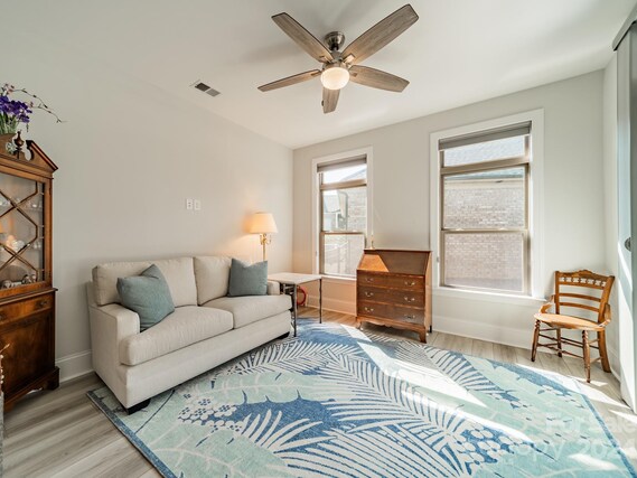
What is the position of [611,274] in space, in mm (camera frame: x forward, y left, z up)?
(2646, -2608, -319)

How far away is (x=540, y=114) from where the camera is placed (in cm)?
303

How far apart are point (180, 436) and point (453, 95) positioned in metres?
3.96

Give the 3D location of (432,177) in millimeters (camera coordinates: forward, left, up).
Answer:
(3636, -1438, 786)

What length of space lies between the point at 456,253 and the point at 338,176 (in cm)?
207

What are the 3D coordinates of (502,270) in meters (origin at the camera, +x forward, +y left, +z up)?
(3.38, -2.13, -0.36)

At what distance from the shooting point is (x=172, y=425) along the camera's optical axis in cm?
173

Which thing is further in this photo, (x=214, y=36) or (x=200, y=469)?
(x=214, y=36)

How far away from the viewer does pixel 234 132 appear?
3.78 meters

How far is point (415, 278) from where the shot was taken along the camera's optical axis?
10.7ft

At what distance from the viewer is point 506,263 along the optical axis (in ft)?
11.0

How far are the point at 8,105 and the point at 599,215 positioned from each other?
491 centimetres

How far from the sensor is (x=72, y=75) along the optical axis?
2.27 meters

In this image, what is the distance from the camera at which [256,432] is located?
1696 millimetres

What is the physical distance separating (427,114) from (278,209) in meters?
2.53

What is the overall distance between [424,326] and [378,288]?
0.65 metres

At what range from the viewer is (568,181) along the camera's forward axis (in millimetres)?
2938

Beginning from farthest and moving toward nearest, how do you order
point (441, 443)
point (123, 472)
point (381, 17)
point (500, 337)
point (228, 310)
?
1. point (500, 337)
2. point (228, 310)
3. point (381, 17)
4. point (441, 443)
5. point (123, 472)

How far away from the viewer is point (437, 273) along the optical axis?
368 cm

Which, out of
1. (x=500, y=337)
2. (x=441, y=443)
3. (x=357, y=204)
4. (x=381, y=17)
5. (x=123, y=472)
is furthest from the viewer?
(x=357, y=204)

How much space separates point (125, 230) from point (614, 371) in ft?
15.1

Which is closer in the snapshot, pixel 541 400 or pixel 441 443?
pixel 441 443

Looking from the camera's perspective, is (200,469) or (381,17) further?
(381,17)
